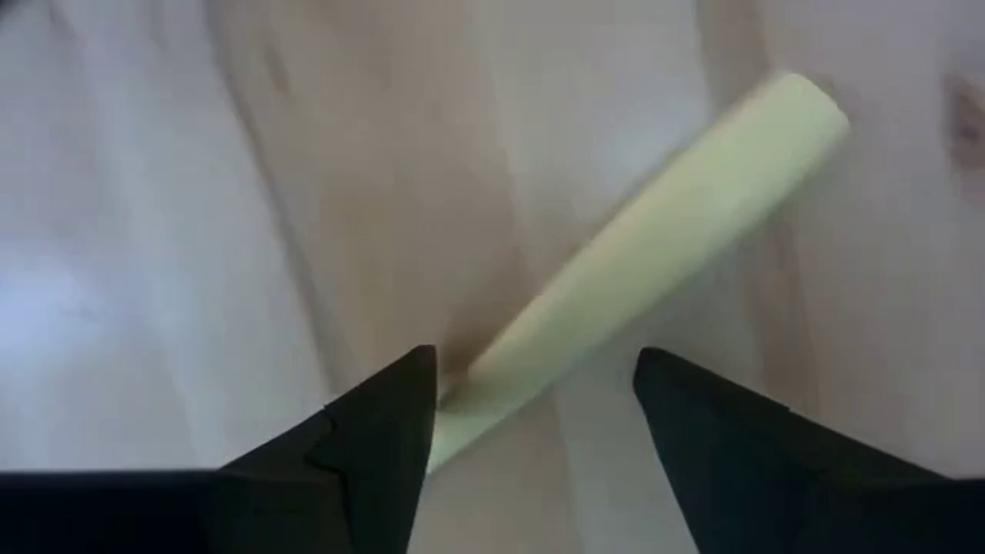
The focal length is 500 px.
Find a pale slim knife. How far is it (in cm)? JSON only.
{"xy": [662, 200], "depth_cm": 9.4}
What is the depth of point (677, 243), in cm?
9.5
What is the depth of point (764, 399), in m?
0.080
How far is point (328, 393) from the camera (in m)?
0.105
